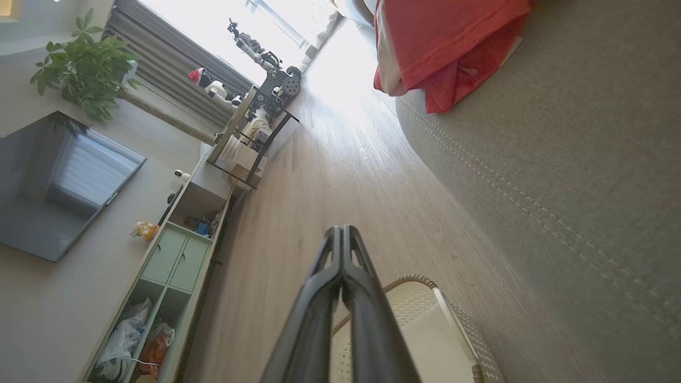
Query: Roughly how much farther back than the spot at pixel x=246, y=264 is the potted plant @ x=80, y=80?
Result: 3.4 feet.
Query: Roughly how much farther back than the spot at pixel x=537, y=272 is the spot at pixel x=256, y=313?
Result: 3.4 feet.
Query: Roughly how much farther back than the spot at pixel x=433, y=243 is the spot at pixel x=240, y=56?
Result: 9.4 feet.
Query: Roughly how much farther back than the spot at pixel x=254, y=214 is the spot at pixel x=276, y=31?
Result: 4.5 feet.
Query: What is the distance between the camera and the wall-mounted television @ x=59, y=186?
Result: 6.0 feet.
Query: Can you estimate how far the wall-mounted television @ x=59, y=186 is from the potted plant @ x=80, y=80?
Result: 5.2 feet.
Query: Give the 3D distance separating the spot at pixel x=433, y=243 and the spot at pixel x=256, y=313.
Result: 3.1 feet.
